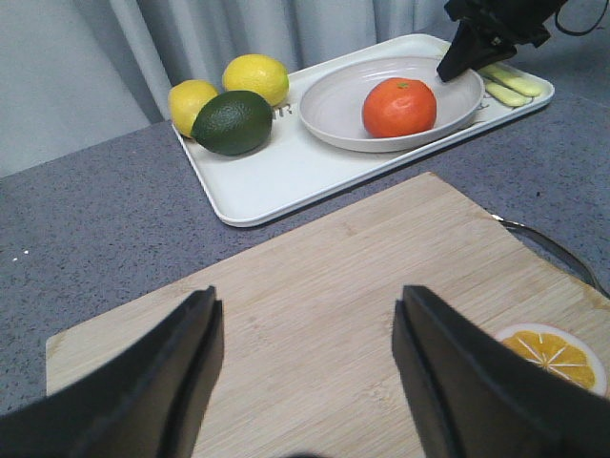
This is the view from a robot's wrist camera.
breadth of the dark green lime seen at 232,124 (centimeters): 7.1
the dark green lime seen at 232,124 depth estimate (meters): 0.466
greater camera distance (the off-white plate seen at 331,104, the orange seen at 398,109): off-white plate
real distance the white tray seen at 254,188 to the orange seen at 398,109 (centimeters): 15.4
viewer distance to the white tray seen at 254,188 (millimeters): 453
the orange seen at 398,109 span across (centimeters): 6.8
